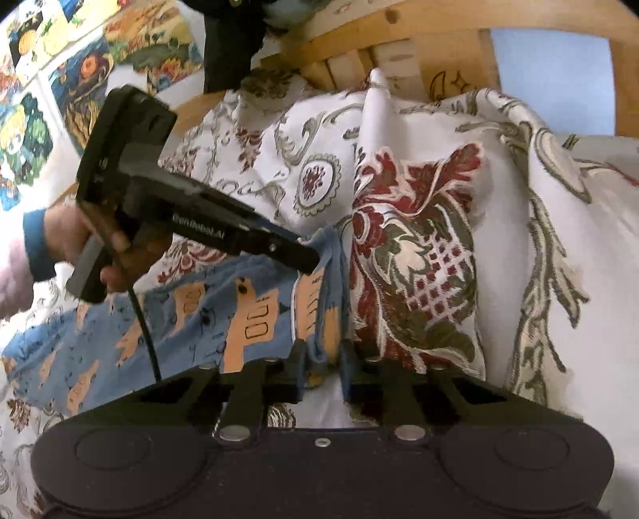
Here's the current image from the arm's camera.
Prompt: Which object has the greater depth, point 325,252 or point 472,179?
Response: Point 325,252.

Prompt: nearer the camera? point 377,46 or point 386,290
Response: Point 386,290.

Prompt: How far off is point 84,325 from whoever took this picture, in inches?
Response: About 13.2 inches.

Prompt: Which is farther from the spot the photo was taken from, point 199,140 or point 453,196?
Response: Point 199,140.

